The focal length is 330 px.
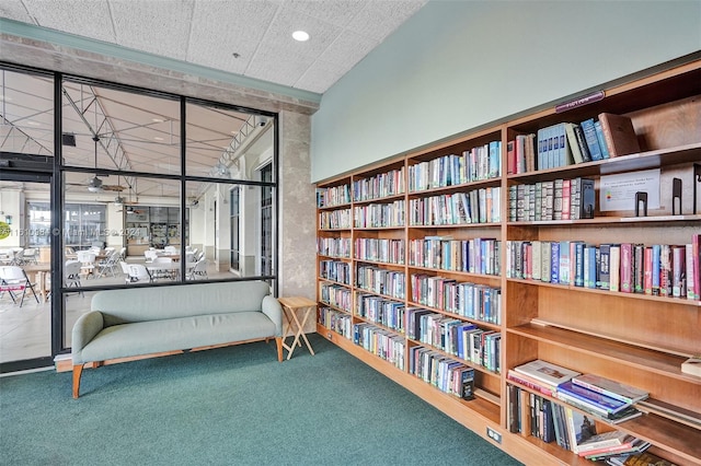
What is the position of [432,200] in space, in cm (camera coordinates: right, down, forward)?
(73, -29, 296)

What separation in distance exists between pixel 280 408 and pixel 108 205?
11.8 feet

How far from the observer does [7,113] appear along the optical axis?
3506 mm

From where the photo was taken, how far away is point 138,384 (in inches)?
129

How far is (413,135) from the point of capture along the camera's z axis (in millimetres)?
2902

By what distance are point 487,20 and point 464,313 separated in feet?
7.02

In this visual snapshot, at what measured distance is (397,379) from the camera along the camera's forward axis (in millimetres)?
3289

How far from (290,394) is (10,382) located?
2.81 m

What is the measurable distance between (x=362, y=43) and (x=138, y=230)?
3.71m

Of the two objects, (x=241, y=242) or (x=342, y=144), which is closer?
(x=342, y=144)

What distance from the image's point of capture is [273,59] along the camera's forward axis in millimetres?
3623

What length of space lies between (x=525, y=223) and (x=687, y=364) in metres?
1.03

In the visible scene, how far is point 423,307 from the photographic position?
3107 millimetres

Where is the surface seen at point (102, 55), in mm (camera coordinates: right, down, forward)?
(-2504, -1797, 3324)

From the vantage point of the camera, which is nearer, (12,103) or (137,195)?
(12,103)

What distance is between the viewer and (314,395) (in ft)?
9.96

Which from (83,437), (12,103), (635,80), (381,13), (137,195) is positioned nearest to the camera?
(635,80)

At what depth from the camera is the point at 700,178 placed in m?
1.64

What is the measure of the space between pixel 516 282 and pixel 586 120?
3.66ft

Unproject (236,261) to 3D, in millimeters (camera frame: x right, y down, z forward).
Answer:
(-1719, 436, 4945)

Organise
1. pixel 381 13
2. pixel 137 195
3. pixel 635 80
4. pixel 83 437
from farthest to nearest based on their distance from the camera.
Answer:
pixel 137 195, pixel 381 13, pixel 83 437, pixel 635 80

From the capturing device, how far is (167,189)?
14.2 ft

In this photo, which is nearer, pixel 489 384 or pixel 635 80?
pixel 635 80
